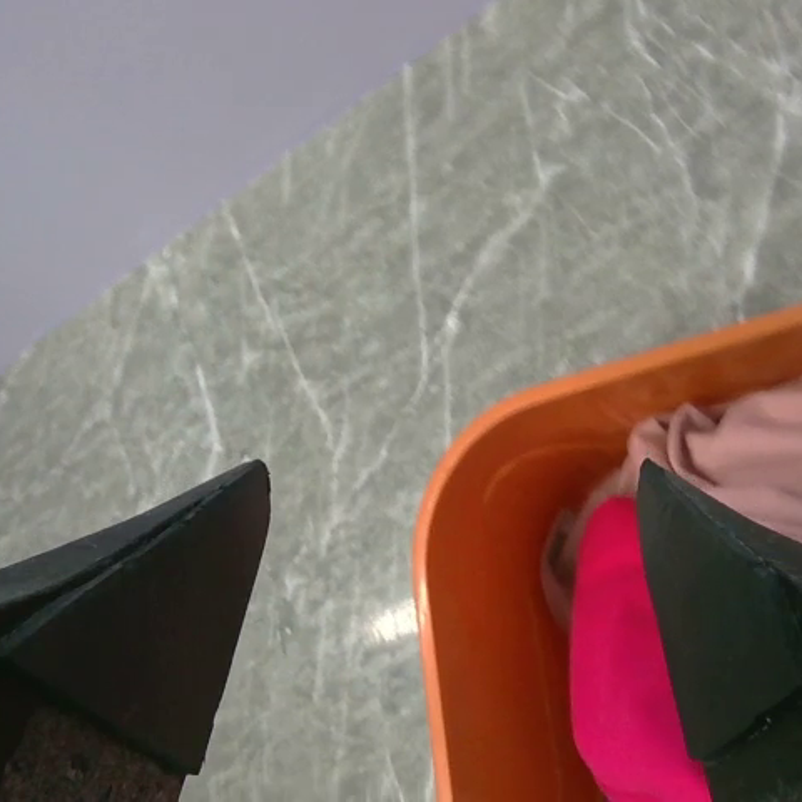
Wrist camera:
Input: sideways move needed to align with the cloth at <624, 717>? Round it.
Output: right: 6cm
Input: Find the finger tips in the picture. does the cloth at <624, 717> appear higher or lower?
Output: lower
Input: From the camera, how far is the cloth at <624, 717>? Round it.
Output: ~25cm
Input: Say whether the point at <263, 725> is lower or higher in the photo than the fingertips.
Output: lower
